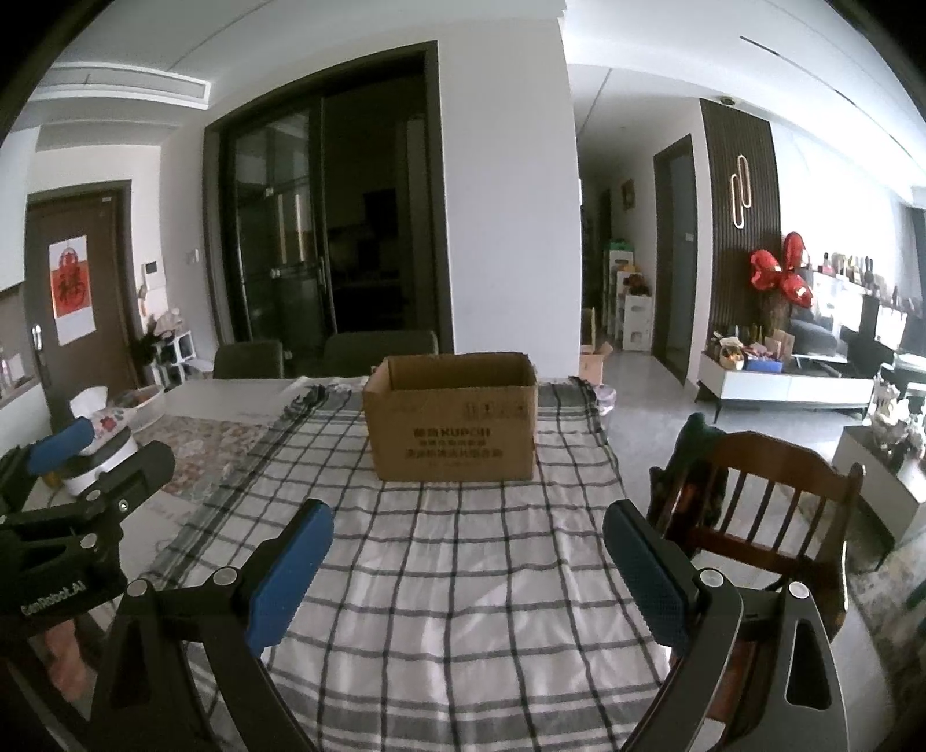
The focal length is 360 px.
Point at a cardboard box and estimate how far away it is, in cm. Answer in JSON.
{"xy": [441, 416], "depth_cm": 45.9}
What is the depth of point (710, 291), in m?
2.005
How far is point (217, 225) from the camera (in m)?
1.607
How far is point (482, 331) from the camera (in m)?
1.617
